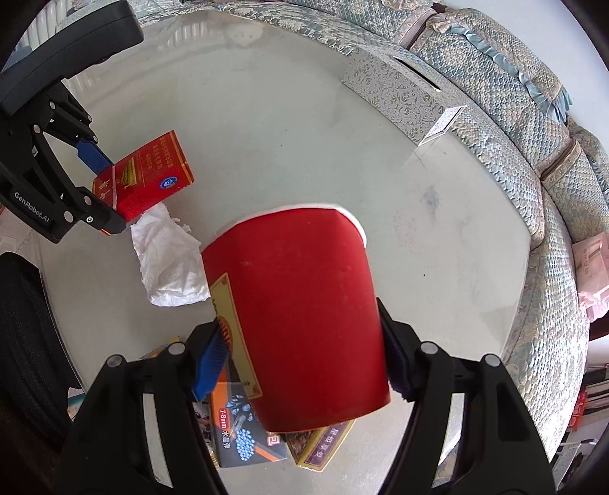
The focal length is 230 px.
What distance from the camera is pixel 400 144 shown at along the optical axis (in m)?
0.303

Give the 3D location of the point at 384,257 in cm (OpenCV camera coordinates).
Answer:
(7.9, 1.3, 22.3)

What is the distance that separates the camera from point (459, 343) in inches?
8.00

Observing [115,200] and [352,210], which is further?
[352,210]

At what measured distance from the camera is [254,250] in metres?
0.086

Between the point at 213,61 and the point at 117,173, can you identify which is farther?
the point at 213,61

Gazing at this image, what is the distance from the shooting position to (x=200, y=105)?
258mm

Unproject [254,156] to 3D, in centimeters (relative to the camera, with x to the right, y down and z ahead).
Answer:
(-5.5, -9.5, 23.9)

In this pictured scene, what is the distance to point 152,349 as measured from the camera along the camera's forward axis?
0.486ft

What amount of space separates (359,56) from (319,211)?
356 mm

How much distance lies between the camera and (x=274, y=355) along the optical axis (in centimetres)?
7.1

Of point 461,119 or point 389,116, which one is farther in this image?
point 461,119

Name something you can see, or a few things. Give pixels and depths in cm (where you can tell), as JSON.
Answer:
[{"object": "red paper cup", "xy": [301, 316], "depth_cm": 7.6}, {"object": "patterned tissue box", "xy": [400, 95], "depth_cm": 28.1}, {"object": "gold-edged pack", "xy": [324, 446]}, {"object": "sofa", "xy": [533, 114]}]

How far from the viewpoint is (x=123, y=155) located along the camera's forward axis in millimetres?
207

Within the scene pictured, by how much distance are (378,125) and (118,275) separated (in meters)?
0.379

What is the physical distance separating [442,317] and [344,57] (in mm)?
550

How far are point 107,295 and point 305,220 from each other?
0.651 ft

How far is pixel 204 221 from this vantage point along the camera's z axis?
0.655 ft
